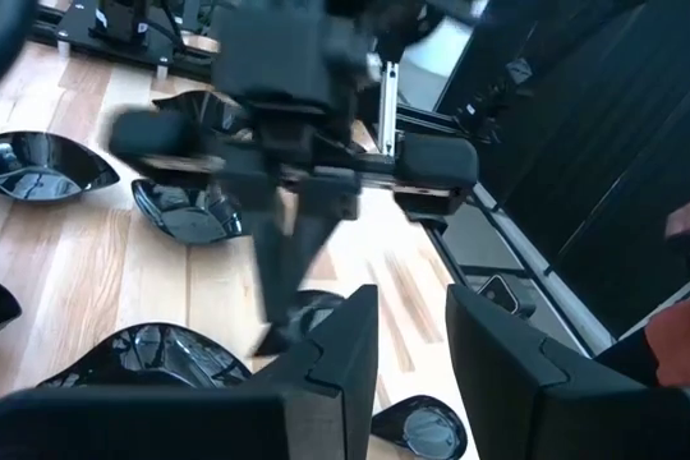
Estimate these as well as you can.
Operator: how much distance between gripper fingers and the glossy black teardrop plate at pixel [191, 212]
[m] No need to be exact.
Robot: approx. 0.30 m
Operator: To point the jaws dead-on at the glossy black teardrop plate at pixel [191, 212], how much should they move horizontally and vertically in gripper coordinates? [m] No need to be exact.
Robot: left by 0.17 m and down by 0.05 m
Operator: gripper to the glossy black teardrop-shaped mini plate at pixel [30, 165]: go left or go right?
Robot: left
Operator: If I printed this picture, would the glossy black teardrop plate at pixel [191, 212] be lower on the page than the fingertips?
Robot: no
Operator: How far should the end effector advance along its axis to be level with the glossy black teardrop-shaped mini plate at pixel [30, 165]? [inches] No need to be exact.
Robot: approx. 9 in
